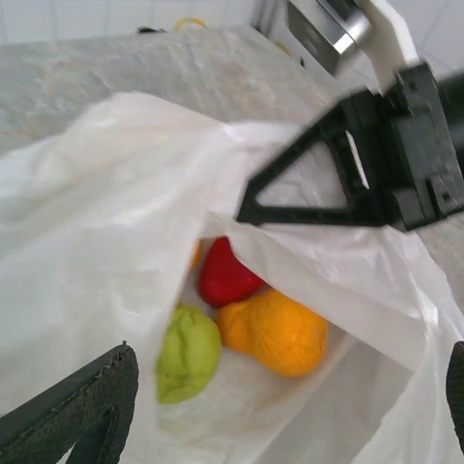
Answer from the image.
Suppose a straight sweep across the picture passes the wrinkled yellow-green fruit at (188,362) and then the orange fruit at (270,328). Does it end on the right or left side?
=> right
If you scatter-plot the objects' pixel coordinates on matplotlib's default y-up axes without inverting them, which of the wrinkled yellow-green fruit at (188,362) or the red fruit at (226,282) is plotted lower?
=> the red fruit
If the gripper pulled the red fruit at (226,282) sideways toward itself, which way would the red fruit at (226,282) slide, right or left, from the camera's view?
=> right
